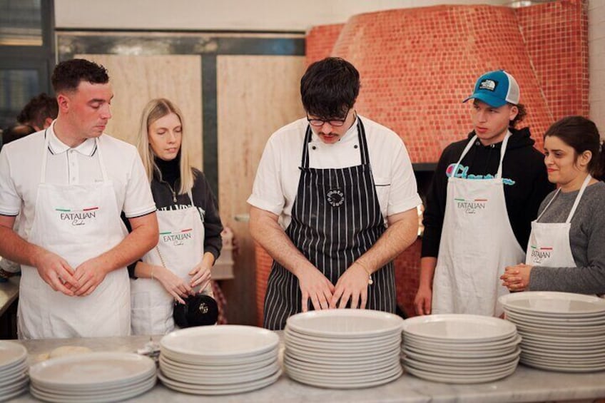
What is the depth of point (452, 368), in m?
1.947
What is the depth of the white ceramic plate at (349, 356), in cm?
190.8
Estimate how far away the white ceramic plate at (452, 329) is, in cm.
212.5
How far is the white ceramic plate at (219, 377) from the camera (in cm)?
186.8
